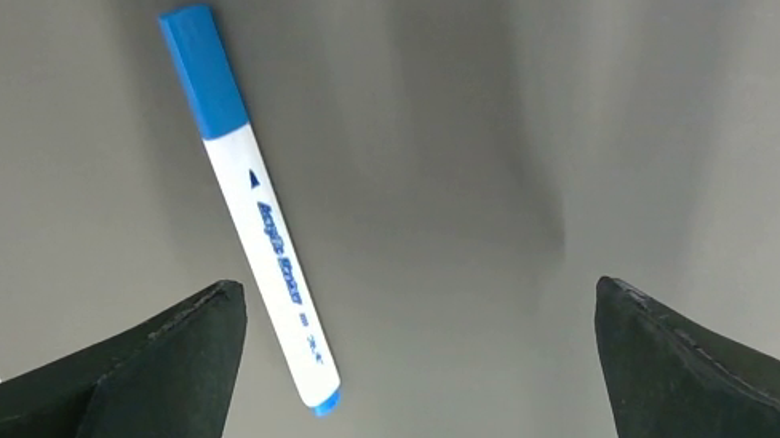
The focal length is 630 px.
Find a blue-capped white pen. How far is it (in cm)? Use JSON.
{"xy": [189, 29], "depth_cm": 14.3}
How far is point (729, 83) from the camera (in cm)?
14.0
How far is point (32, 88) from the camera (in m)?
0.164
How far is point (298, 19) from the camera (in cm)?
14.6
